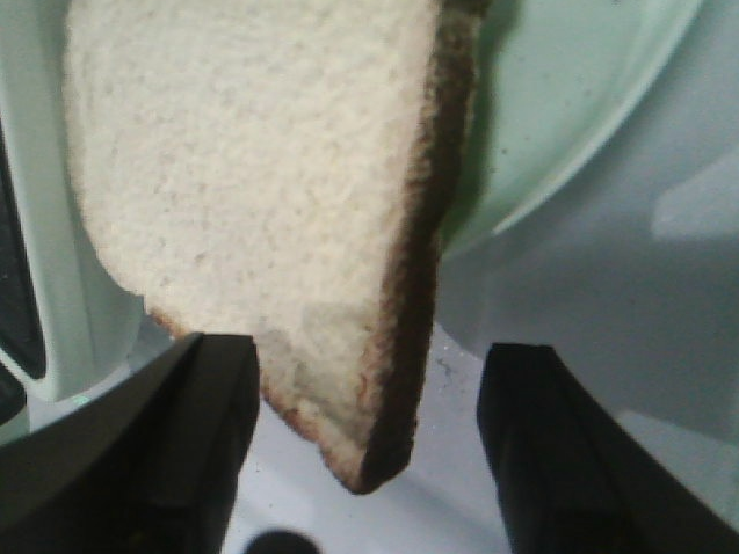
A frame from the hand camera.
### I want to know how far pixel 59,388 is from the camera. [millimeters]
214

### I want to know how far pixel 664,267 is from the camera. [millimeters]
115

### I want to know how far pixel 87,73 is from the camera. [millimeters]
168

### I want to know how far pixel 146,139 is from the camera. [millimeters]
155

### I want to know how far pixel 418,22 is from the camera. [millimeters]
100

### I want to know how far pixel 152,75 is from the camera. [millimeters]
148

